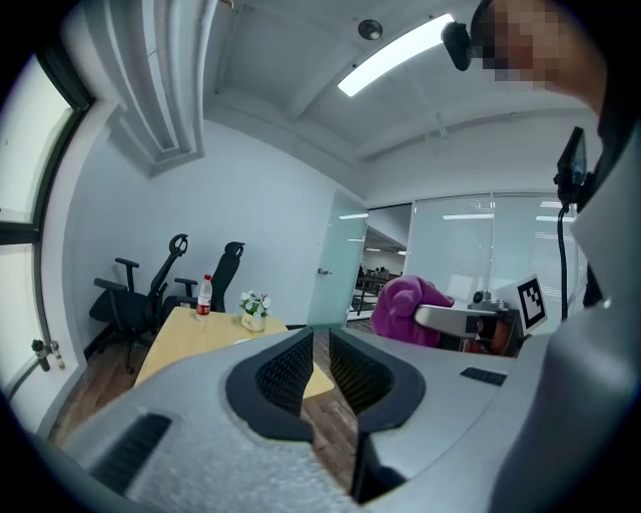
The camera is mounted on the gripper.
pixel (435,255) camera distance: 173 cm
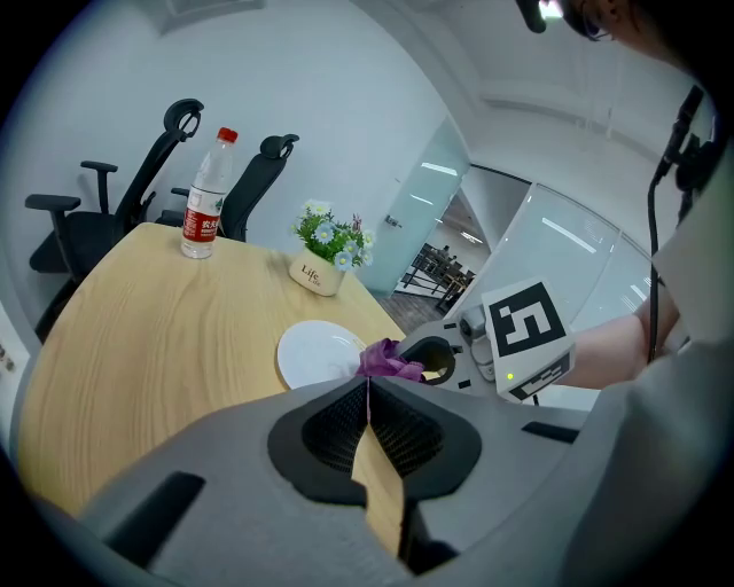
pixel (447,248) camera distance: 339 cm
